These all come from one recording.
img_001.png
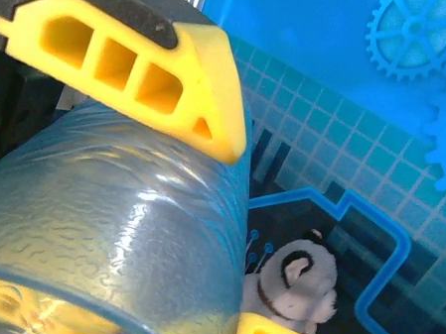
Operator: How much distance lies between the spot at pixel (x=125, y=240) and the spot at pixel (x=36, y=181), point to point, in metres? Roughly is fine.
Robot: 0.02 m.
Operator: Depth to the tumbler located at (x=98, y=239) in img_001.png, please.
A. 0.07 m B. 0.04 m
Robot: A
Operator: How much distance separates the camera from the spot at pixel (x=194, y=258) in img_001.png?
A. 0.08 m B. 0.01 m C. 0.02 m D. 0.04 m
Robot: A
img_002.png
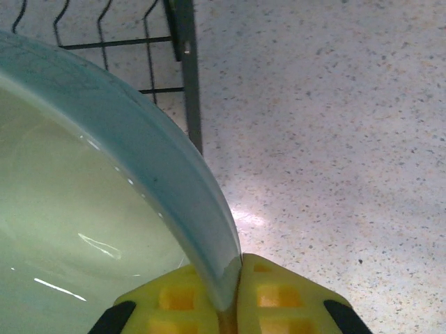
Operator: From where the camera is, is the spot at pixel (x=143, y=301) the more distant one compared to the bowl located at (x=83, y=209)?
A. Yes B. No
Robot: B
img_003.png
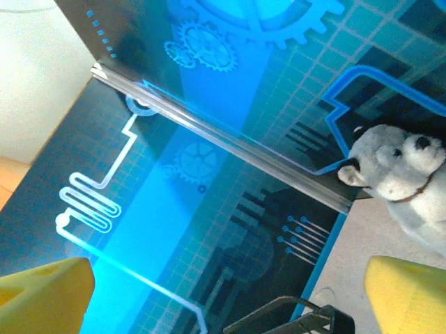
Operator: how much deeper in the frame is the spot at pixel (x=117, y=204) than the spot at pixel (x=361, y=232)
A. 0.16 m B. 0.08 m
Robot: A
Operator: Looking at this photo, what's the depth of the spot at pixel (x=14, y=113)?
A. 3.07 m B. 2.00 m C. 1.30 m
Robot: B
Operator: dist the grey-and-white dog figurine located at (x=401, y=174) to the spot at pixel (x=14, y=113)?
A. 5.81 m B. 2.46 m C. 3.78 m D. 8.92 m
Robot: B
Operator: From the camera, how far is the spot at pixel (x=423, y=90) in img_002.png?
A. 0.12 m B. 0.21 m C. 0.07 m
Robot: B
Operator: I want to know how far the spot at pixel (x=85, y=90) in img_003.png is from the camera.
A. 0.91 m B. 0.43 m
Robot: A
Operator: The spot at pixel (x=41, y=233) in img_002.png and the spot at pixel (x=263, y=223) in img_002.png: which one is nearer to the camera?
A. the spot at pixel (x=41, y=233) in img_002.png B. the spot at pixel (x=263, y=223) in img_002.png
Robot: A
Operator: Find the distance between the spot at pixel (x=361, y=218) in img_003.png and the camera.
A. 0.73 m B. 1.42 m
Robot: A
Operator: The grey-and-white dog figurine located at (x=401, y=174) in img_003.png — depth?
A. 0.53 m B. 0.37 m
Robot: B
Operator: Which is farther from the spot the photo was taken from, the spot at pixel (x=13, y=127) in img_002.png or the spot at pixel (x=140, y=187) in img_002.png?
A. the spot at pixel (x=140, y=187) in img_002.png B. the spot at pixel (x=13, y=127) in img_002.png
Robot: B
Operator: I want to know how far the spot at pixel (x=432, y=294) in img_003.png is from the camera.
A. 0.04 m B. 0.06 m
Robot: B
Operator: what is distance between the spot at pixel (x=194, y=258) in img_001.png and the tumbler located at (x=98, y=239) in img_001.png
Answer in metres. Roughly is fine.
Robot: 0.02 m.
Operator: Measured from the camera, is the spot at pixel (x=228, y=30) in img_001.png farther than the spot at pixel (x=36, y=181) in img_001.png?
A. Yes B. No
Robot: A
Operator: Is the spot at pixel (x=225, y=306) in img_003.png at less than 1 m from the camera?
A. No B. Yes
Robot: B
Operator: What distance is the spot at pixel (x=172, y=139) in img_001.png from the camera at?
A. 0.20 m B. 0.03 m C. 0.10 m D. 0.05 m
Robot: C
